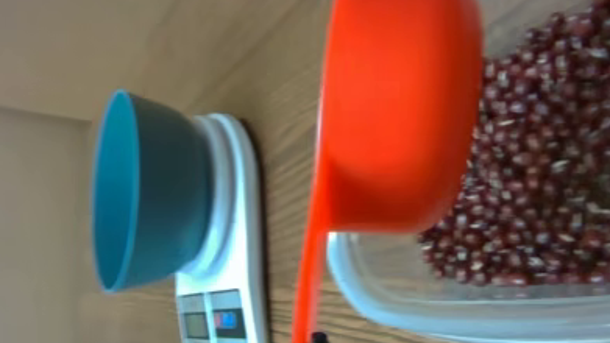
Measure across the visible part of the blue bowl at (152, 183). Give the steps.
Actual size ≈ 13.8 cm
Edge pixels: (151, 102), (151, 281)
Size in pixels = 281 - 102 = 179 px
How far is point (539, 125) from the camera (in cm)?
18.2
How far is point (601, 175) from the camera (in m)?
0.17
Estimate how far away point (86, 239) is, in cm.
103.0
